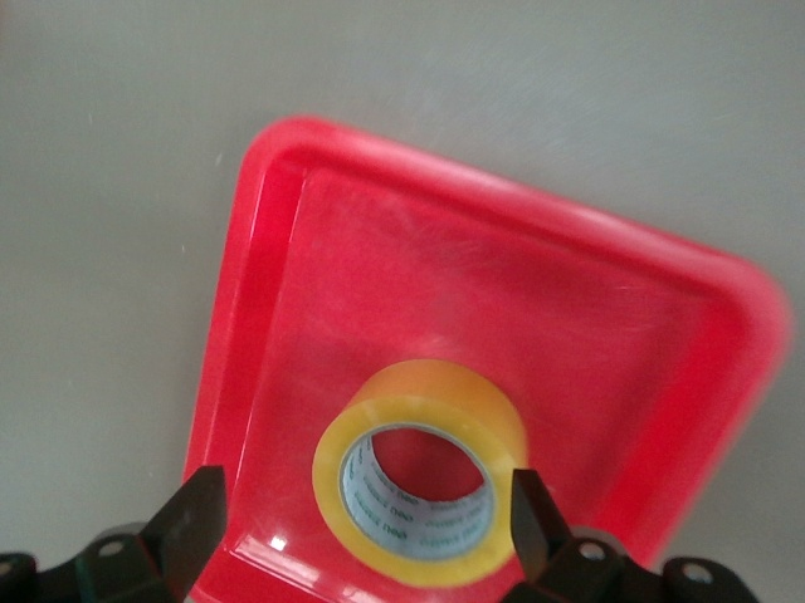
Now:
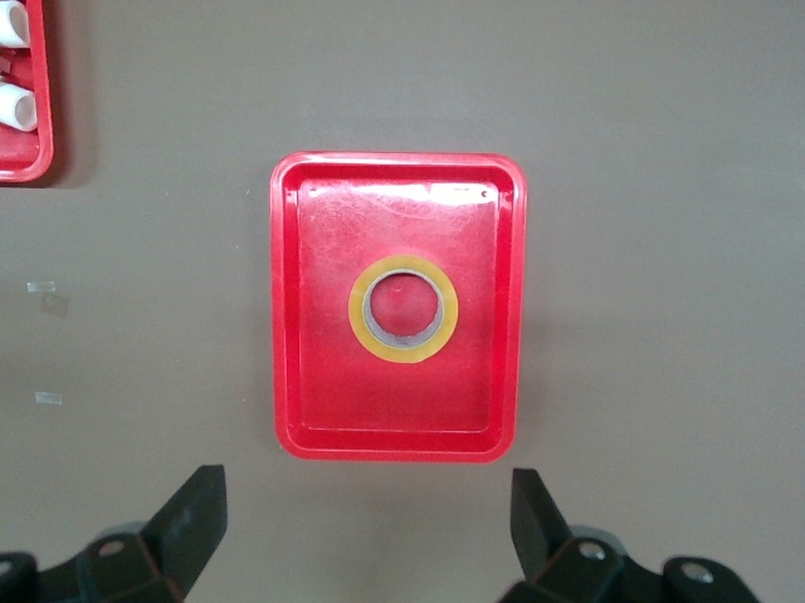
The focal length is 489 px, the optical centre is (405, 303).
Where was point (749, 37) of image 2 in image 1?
out of view
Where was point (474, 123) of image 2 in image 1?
[710, 162]
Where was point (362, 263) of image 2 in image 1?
[381, 353]
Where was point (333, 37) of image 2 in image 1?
out of view
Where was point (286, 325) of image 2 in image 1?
[218, 414]
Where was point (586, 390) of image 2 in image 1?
out of view
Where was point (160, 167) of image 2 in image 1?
[87, 66]
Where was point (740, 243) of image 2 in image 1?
out of view
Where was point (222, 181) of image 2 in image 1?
[181, 124]
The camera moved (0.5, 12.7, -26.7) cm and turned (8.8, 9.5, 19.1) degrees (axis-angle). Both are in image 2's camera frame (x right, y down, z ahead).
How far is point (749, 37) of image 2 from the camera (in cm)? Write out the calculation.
Match in image 1: out of view, so can't triangulate
Estimated depth ≈ 50.2 cm
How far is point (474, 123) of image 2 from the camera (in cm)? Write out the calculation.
Match in image 1: (710, 162)
Lens distortion: small
Without the rotation = (710, 162) rotated by (-8.8, -9.5, -19.1) degrees = (556, 178)
Shift in x = 556 − 474 = 82 px
Pixels from centre = 556 − 405 = 151 px
Depth = (focal length × move right − pixels from centre × move ahead) / shift = (489 × 0.5 − 151 × (-26.7)) / 82 = (244.5 − (-4031.7)) / 82 = 4276.2 / 82 = 52.1 cm
